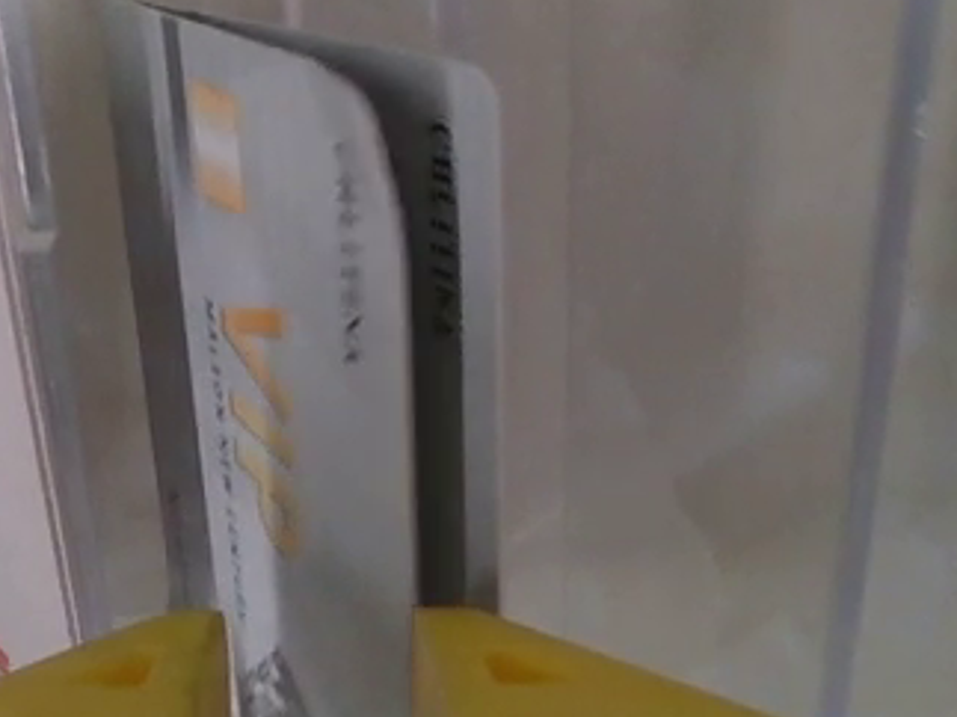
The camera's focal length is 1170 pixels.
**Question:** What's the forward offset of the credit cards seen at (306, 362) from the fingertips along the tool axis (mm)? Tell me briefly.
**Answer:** The axial distance from the jaws to the credit cards seen at (306, 362) is 15 mm.

